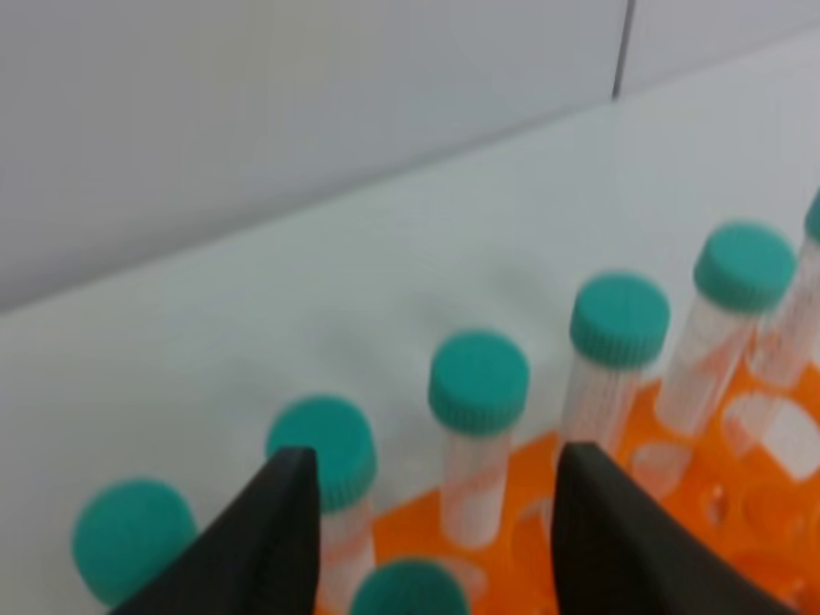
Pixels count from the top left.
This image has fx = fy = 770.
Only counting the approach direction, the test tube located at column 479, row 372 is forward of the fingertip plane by 4 centimeters.
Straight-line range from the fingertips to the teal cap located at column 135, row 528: 6 centimeters.
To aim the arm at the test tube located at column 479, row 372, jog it 1 centimeter right and 0 centimeters up.
